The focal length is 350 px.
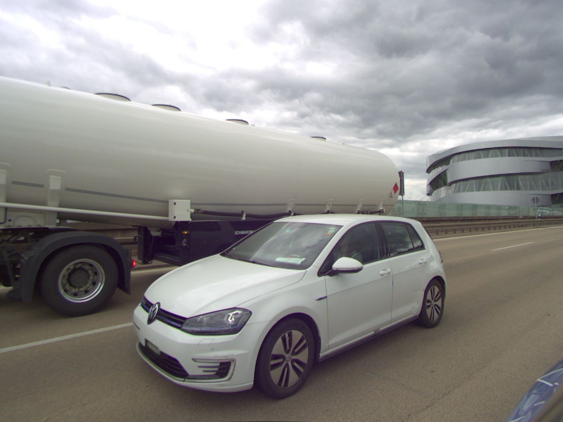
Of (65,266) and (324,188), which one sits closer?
(65,266)

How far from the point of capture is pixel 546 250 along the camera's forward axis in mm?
13695

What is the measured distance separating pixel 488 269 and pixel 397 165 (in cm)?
372

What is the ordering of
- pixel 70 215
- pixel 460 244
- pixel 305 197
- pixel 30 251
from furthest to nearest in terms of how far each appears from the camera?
pixel 460 244 > pixel 305 197 > pixel 70 215 > pixel 30 251

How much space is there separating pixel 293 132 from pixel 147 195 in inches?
165

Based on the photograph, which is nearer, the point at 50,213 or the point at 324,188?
the point at 50,213

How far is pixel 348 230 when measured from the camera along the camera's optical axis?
382 cm

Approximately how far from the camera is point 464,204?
26.6 m

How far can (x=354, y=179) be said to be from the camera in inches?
363

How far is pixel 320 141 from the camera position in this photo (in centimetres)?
889

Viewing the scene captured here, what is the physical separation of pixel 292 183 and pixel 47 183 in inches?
179

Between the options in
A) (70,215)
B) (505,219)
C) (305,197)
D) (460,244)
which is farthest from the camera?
(505,219)

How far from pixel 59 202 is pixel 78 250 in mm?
933

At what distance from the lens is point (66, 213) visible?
214 inches

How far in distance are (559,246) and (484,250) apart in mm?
4421

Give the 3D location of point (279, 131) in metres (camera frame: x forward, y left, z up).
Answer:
(8.04, 0.05, 1.76)

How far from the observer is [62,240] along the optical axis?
5281 millimetres

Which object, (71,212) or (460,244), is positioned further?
(460,244)

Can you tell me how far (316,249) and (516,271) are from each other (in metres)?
6.64

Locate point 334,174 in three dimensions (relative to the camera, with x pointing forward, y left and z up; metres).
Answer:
(8.65, -1.31, 0.87)

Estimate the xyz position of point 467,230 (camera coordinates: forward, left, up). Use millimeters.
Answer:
(25335, -13211, -1296)

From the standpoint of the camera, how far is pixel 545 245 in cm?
1533

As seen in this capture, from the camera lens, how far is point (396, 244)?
485 centimetres
